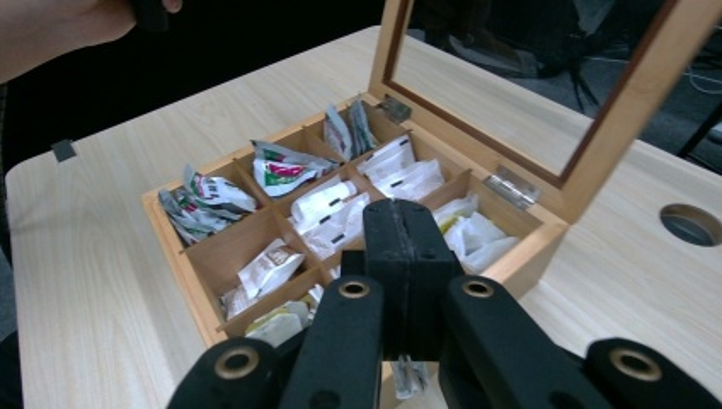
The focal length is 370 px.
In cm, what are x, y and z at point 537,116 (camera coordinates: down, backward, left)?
(-6.3, -26.1, -12.6)

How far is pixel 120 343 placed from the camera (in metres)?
0.291

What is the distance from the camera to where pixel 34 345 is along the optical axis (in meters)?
0.295

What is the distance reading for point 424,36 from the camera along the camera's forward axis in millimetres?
316

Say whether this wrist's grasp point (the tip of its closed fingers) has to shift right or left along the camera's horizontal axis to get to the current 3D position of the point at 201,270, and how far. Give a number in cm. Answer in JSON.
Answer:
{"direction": "left", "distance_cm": 12.5}

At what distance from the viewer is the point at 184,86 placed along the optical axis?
76.8cm

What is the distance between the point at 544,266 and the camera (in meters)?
0.274

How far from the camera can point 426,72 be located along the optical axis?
325 mm

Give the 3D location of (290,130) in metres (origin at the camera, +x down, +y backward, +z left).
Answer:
(-0.069, -0.340, 0.064)

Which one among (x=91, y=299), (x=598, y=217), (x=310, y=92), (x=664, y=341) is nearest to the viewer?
(x=664, y=341)

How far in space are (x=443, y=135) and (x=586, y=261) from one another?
0.532ft

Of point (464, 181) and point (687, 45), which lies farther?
point (464, 181)

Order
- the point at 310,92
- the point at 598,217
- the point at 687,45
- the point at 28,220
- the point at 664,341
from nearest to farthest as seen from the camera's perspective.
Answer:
the point at 687,45, the point at 664,341, the point at 598,217, the point at 28,220, the point at 310,92

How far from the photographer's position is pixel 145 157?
44.9 cm

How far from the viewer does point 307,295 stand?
241mm

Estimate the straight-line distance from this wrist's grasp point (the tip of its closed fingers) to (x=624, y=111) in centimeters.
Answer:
18.4

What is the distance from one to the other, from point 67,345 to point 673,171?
581 millimetres

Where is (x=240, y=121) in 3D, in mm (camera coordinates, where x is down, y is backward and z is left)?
(-110, -487, 157)

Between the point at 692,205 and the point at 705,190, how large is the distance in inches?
1.19

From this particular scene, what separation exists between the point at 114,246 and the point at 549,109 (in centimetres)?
39.9

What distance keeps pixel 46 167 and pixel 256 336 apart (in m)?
0.415

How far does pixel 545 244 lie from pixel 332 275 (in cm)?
13.9

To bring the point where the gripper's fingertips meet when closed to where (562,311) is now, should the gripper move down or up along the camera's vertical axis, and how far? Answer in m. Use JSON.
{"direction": "down", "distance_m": 0.074}

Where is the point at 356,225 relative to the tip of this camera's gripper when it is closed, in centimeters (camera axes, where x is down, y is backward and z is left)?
(0.6, -14.5, 1.1)

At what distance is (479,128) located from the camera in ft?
0.981

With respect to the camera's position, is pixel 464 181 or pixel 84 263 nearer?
pixel 464 181

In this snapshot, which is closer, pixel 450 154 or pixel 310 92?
pixel 450 154
